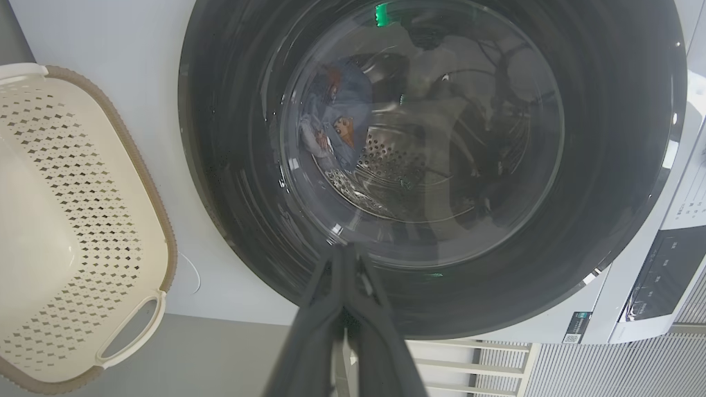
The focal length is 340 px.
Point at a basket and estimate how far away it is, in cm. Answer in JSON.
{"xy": [44, 249], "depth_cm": 39.8}
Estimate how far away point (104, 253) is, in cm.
43.2
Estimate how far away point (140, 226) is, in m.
0.422
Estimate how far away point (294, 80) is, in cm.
33.5
